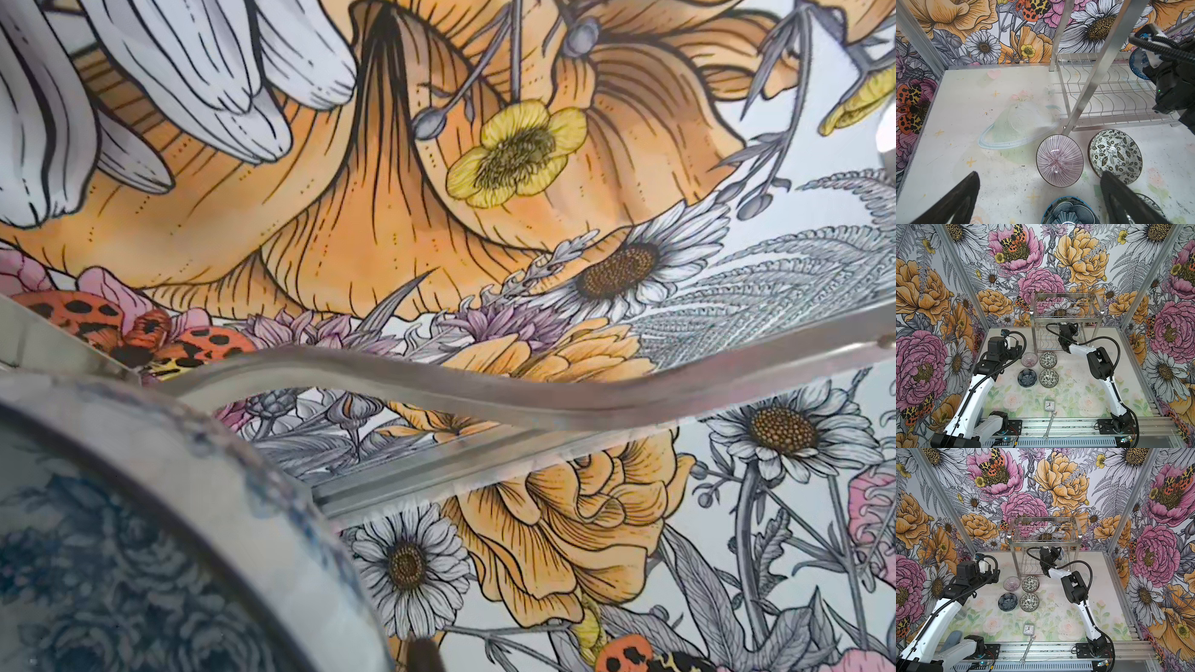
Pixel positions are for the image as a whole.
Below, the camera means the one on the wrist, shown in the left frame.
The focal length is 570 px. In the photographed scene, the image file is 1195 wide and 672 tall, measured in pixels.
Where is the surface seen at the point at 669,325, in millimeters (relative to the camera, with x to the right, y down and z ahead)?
(174, -7, 478)

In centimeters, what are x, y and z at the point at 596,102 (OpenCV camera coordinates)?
(6.4, -9.5, 26.1)

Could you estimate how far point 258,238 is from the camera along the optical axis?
0.874 feet

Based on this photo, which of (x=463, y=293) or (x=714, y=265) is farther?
(x=714, y=265)

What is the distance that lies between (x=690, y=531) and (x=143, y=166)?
1.670 feet

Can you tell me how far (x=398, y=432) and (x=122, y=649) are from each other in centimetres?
41.0

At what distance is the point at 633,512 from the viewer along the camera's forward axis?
544 millimetres

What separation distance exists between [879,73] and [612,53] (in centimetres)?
15.3

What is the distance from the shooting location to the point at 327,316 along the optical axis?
340 mm

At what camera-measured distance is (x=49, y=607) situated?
0.110 m

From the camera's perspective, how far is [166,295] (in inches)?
11.14

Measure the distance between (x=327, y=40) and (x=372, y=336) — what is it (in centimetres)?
20.1

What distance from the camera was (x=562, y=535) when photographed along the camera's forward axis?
0.548 m

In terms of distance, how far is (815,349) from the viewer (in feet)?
0.566

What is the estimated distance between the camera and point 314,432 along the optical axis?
1.559 ft

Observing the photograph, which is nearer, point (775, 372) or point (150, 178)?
point (775, 372)

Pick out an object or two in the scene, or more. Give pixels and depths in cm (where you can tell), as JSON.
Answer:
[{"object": "blue-white bowl", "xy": [8, 602], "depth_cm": 10.7}, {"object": "wavy wire", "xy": [469, 388]}]

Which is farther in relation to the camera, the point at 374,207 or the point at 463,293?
the point at 463,293
